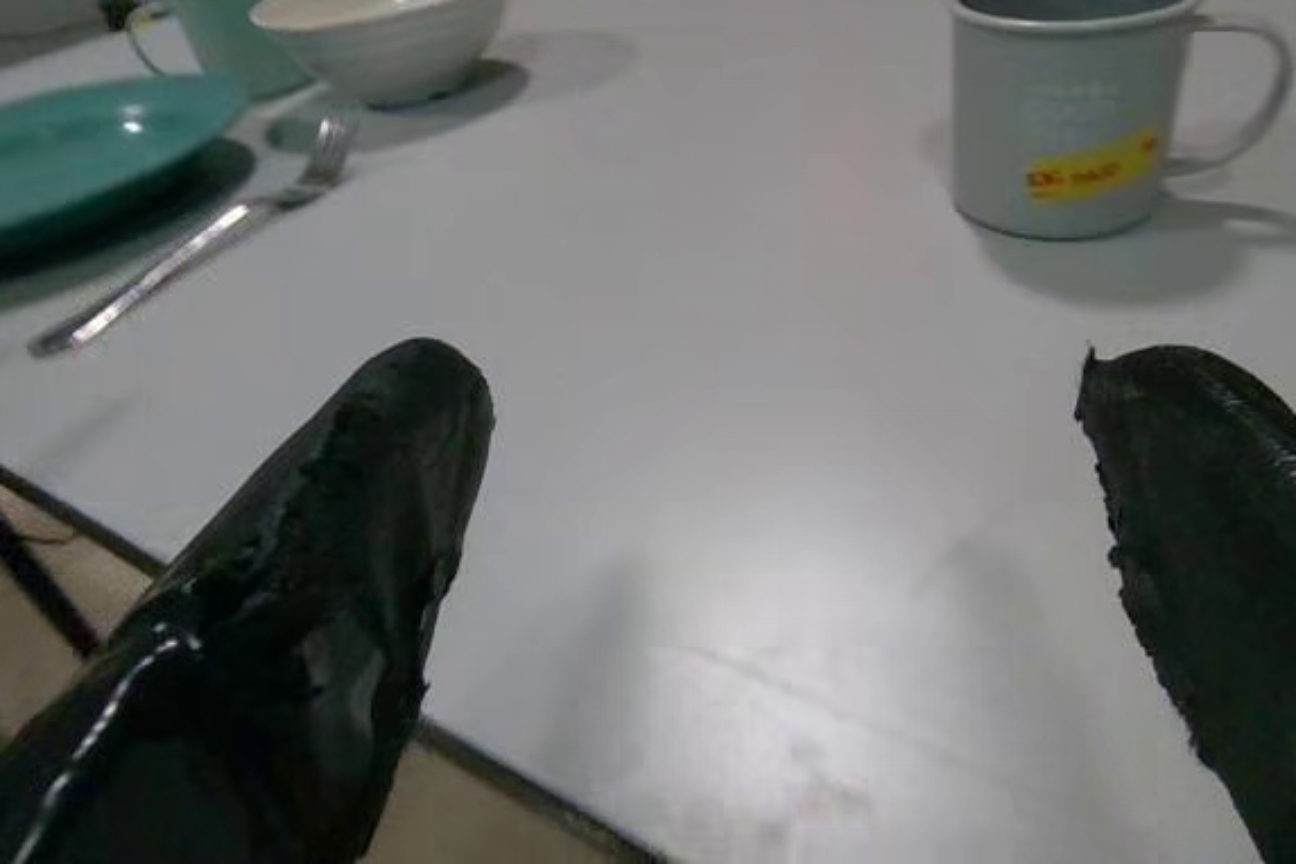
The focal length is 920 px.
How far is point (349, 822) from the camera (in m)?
0.069
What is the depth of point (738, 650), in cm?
20.1
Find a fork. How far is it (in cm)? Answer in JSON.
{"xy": [243, 218], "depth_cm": 42.8}
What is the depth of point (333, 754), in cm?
6.6
